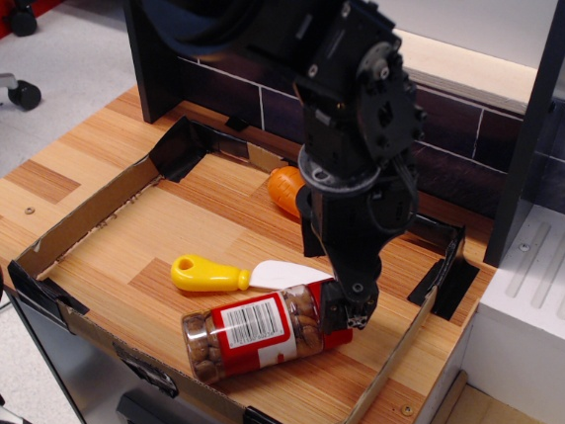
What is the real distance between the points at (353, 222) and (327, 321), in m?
0.060
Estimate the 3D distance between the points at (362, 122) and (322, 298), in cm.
11.6
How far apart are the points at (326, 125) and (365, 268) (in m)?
0.080
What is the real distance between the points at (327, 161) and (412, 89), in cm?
4.9
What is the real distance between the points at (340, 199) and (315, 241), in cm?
9.3
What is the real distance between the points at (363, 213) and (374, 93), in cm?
8.1
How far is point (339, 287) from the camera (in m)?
0.311
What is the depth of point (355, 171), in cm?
27.1
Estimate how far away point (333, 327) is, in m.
0.333
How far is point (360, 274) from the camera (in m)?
0.299
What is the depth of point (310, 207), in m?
0.350
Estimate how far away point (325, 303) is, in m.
0.312
